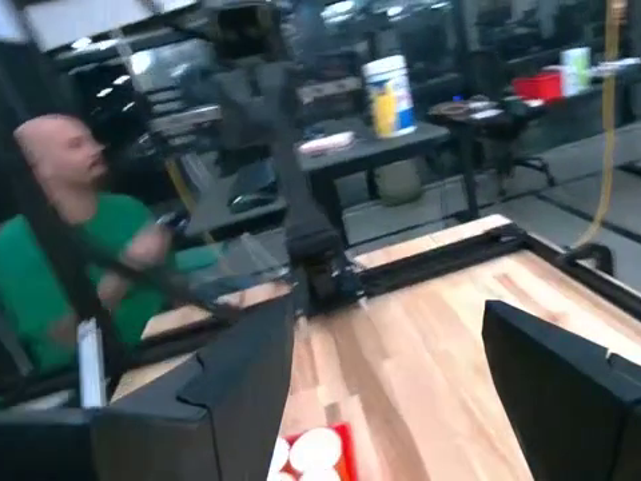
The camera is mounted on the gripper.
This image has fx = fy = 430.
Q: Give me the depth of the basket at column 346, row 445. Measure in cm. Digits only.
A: 40.0
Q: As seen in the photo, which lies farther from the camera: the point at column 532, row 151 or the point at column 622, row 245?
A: point at column 532, row 151
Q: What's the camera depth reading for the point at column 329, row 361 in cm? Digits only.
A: 61.5
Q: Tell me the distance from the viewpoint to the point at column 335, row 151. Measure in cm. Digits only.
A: 127.2
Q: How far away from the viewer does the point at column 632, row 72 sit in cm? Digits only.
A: 236.6
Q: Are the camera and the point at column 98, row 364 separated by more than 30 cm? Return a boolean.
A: True
